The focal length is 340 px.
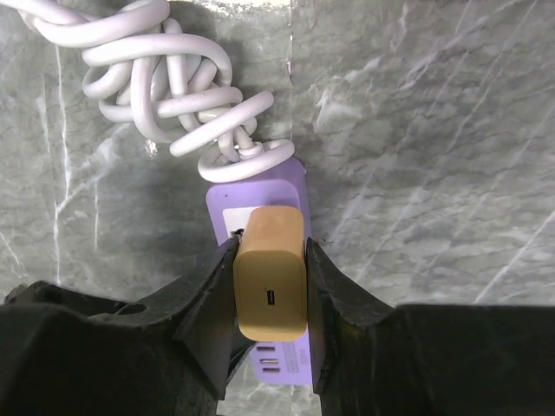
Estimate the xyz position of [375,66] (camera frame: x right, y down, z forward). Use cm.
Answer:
(4.5, -6.9, 16.7)

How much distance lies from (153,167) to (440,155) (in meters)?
0.168

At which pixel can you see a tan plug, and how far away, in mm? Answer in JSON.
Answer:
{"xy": [270, 286], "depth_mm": 130}

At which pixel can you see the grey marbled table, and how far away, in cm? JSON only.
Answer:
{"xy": [434, 130], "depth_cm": 17.8}

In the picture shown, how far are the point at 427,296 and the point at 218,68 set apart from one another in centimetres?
19.2

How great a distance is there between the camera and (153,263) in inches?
9.69

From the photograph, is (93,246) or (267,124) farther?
(93,246)

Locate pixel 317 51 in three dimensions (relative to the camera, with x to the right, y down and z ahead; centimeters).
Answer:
(1.7, -7.6, 16.8)

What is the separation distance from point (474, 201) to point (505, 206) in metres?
0.017

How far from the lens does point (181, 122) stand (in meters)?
0.172

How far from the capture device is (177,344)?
72 millimetres

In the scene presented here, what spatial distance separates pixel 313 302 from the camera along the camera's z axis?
0.372 ft

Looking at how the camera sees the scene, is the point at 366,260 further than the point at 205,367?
Yes

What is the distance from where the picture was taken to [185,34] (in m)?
0.151

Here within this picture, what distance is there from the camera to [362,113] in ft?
0.586

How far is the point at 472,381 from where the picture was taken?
29mm

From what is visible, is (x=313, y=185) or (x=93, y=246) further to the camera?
(x=93, y=246)

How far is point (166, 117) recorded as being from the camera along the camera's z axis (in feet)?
0.542

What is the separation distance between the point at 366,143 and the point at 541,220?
0.366 feet
